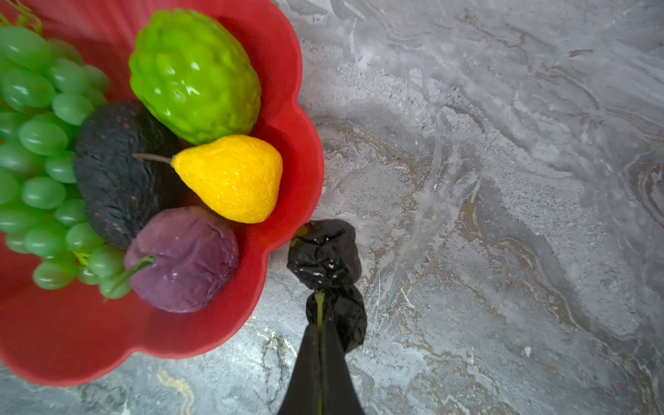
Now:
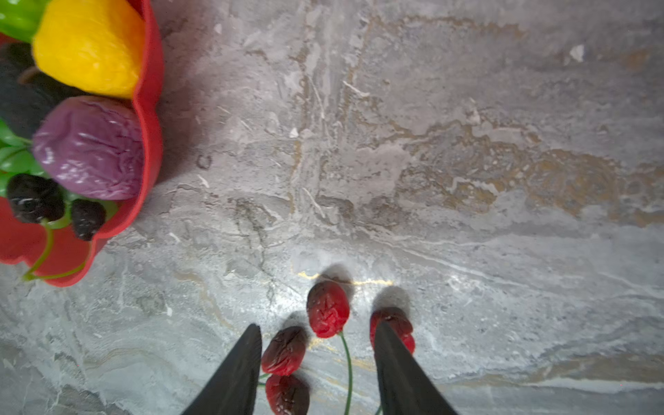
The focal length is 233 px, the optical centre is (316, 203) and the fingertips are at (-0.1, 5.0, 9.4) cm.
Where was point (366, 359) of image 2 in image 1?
out of view
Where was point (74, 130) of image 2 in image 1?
[195, 257]
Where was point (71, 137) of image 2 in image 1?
[190, 263]
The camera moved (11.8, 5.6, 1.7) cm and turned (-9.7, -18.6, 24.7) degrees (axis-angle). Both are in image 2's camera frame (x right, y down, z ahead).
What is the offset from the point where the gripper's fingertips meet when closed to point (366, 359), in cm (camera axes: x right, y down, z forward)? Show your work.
Match in image 1: out of view, so can't triangulate
Depth ≈ 15.4 cm
Right of the camera ≈ 3.3 cm
Down from the camera ≈ 9.7 cm
From the fingertips = (right, down, depth) − fingertips = (3.3, 9.7, 15.4) − (-0.1, 5.0, 9.4) = (3.4, 4.7, 6.0) cm
If I closed now, would that point be between the fingertips? no
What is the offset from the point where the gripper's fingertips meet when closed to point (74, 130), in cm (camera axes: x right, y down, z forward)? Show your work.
Match in image 1: (195, 257)
Lens distortion: small
Corrected for the turn = (195, 257) rotated by (9.7, 18.6, -24.7) degrees = (301, 239)
Parallax in x = 301 − 74 = 227 px
Pixels from centre = 301 − 316 = -15 px
Depth = (focal length × move right − pixels from centre × move ahead) ÷ parallax = (233 × 11.8 − (-15) × 1.7) ÷ 227 = (2749.4 − (-25.5)) ÷ 227 = 2774.9 ÷ 227 = 12.2 cm
Right of the camera ≈ -12.7 cm
Down from the camera ≈ -3.6 cm
From the fingertips = (right, down, depth) − fingertips = (-12.7, -3.6, 12.2) − (-0.1, 5.0, 9.4) = (-12.6, -8.6, 2.8) cm
If I closed now, would that point be between the fingertips? no
